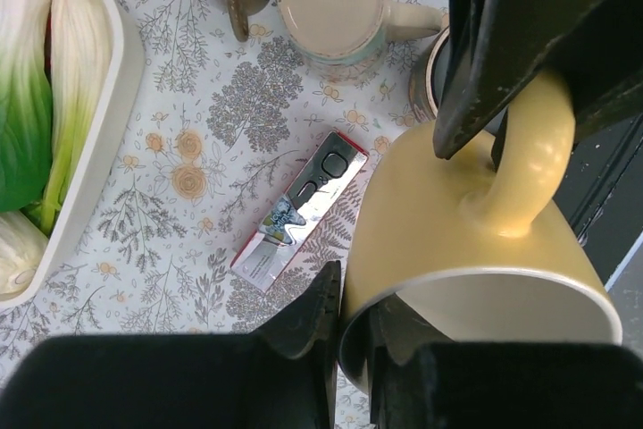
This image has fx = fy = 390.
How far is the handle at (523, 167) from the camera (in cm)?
8.3
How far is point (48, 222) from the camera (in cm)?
42.3
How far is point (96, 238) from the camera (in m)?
0.454
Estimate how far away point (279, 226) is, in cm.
40.2
